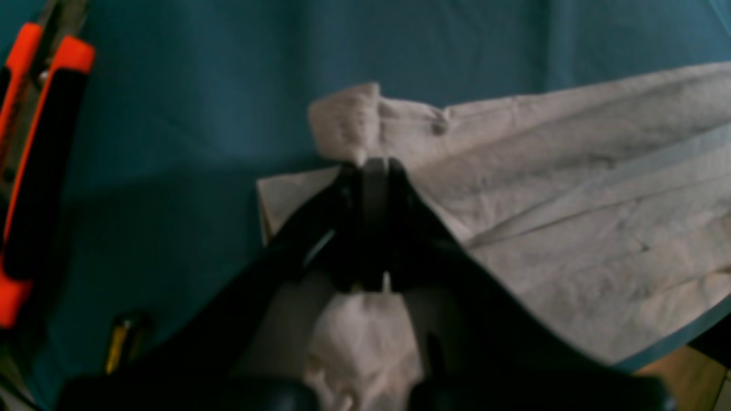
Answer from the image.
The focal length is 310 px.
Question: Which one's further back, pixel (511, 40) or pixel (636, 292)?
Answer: pixel (636, 292)

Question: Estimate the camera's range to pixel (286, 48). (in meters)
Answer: approximately 0.146 m

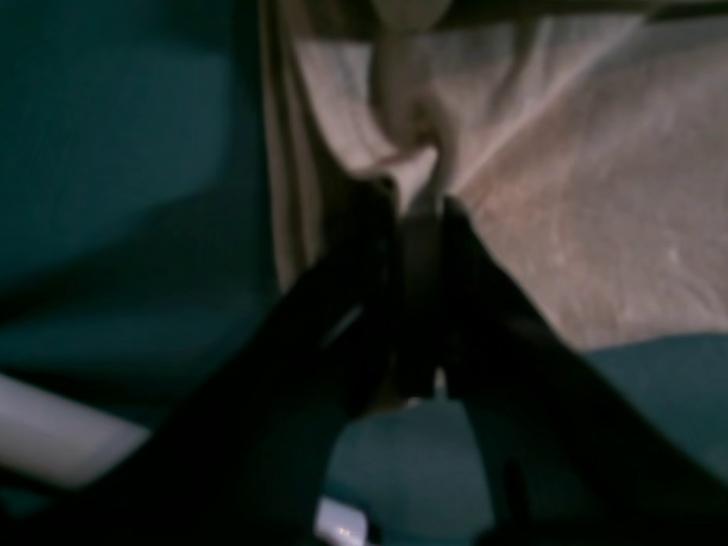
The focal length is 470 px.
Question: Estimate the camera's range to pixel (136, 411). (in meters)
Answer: approximately 0.125 m

